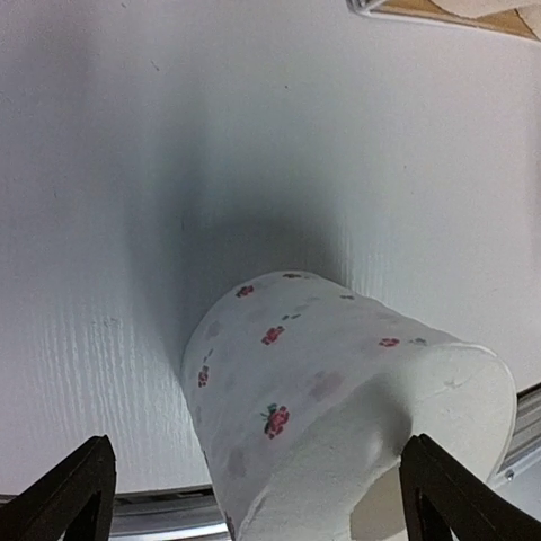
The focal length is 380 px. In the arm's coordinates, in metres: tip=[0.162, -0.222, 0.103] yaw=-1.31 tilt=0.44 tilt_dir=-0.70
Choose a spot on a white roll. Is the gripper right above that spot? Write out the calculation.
White roll: at (311, 382)
Going straight down, the gripper lands at: (259, 462)
Gap right in the image ≈ 0.017 m
Gap up in the image ≈ 0.019 m
Image right, in the arm's axes = (cos(yaw), sin(yaw)) = (cos(-1.31), sin(-1.31)) = (0.258, -0.966)
Image up, in the arm's axes = (-sin(yaw), cos(yaw)) = (0.966, 0.258)
Move = gap right · image right + gap up · image up = 0.017 · (0.258, -0.966) + 0.019 · (0.966, 0.258) = (0.023, -0.012) m
New position = tip + move = (0.162, -0.222) + (0.023, -0.012) = (0.185, -0.234) m
Distance to move = √(0.023² + (-0.012)²) = 0.026 m
Lined up (within 0.02 m)? 0.026 ≥ 0.02, so no
